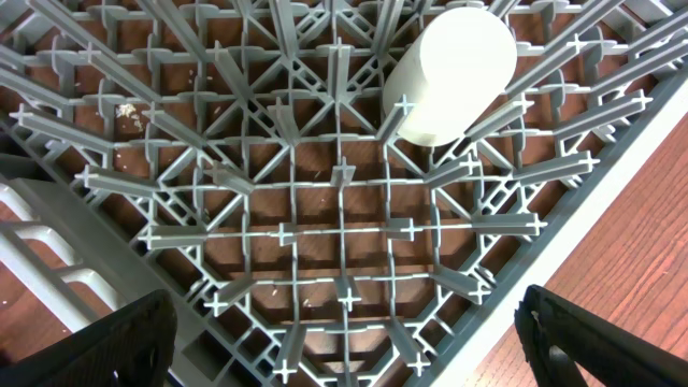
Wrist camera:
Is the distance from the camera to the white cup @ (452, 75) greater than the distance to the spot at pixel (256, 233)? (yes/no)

no

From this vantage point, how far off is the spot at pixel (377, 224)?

It's about 29.1cm away.

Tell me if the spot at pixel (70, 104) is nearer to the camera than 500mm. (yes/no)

yes

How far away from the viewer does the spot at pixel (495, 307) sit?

The camera is 26.3cm from the spot at pixel (495, 307).

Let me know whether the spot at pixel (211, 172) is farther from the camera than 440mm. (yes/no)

no

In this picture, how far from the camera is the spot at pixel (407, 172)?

It's roughly 29.3cm from the lens.

